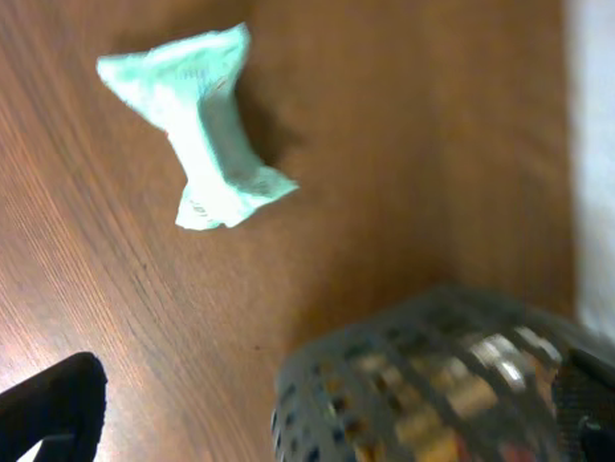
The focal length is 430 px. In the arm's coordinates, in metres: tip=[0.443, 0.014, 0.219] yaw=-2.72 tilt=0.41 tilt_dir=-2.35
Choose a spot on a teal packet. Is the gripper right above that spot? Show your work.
Teal packet: pixel (172, 81)
Where the gripper would land: (227, 192)
Gap right in the picture: about -0.024 m
Gap up in the picture: about 0.063 m
Picture right, in the arm's axes = (cos(yaw), sin(yaw)) = (cos(-2.72), sin(-2.72)) = (-0.912, -0.409)
Picture up, in the arm's axes = (-sin(yaw), cos(yaw)) = (0.409, -0.912)
Move = gap right * picture right + gap up * picture up = -0.024 * (-0.912, -0.409) + 0.063 * (0.409, -0.912) = (0.048, -0.048) m
New position = tip + move = (0.443, 0.014) + (0.048, -0.048) = (0.491, -0.034) m
Length of the move = sqrt(0.048^2 + (-0.048)^2) = 0.068 m
Lined up (within 0.02 m)? 0.068 >= 0.02, so no
